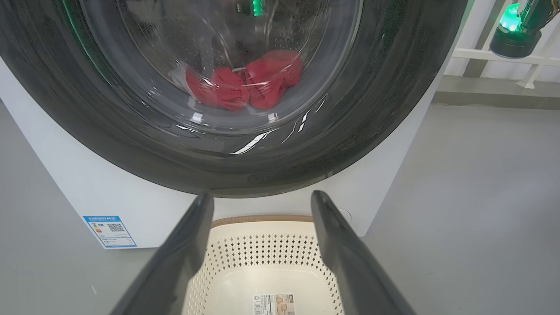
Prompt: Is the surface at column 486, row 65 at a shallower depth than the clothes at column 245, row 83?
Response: no

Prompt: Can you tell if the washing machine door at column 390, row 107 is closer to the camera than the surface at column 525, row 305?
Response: yes

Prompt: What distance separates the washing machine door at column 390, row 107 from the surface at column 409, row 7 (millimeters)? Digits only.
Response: 110

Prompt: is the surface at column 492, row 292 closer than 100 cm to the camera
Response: yes

